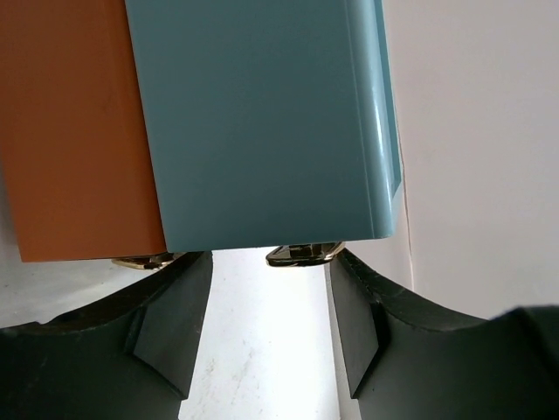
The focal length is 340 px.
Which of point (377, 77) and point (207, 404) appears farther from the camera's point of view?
point (207, 404)

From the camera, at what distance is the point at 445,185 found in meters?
0.517

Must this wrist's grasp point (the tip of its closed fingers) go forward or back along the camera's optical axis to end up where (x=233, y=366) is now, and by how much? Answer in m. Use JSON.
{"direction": "forward", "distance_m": 0.136}

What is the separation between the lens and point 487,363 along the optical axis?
0.040 meters

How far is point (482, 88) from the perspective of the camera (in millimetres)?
490

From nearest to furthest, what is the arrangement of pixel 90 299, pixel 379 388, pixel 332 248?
pixel 379 388
pixel 332 248
pixel 90 299

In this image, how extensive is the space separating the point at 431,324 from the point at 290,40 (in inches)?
2.84

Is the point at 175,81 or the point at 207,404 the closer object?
the point at 175,81

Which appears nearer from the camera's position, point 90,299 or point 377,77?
point 377,77

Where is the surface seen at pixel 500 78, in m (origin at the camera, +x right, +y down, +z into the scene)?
(0.311, -0.194, 0.481)

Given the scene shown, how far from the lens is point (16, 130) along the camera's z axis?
0.125 m

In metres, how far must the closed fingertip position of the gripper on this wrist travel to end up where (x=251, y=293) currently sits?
0.187

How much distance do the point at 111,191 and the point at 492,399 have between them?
11.2 cm

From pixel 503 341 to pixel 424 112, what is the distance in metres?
0.548

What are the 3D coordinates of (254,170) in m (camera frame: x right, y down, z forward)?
(-0.007, -0.012, 0.093)

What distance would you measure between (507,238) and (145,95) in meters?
0.541

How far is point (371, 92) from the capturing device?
81 mm

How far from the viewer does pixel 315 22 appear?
8.2 cm

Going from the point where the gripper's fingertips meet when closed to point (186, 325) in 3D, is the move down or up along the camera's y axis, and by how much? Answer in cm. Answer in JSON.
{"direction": "down", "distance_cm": 1.9}

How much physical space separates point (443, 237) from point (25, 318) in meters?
0.523

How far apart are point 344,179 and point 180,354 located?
7.2 centimetres

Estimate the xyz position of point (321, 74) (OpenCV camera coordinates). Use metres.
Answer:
(0.010, -0.034, 0.083)

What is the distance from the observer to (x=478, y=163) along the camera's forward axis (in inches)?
19.64

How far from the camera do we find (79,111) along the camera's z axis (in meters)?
0.112

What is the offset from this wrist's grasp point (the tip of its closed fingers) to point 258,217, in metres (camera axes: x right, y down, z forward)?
(-0.001, -0.016, -0.055)

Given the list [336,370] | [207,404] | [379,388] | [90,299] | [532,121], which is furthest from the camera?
[336,370]

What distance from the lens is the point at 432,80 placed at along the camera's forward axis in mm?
513
